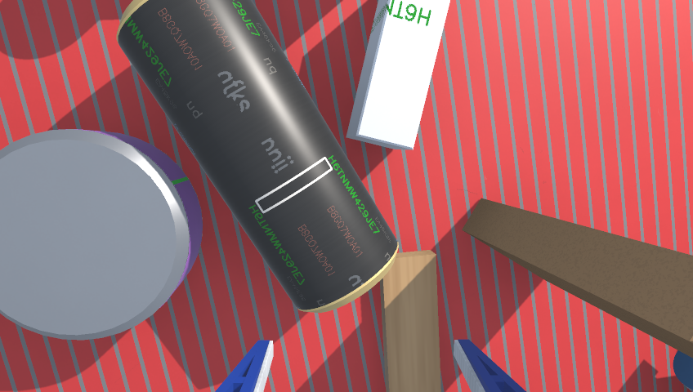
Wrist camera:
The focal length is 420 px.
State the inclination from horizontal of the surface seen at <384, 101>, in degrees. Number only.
0
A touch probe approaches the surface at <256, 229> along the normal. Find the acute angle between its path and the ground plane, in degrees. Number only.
42
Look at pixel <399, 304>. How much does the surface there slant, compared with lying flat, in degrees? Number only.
0
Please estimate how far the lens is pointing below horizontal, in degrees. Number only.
80
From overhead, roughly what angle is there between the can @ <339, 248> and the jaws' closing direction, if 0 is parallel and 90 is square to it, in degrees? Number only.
58
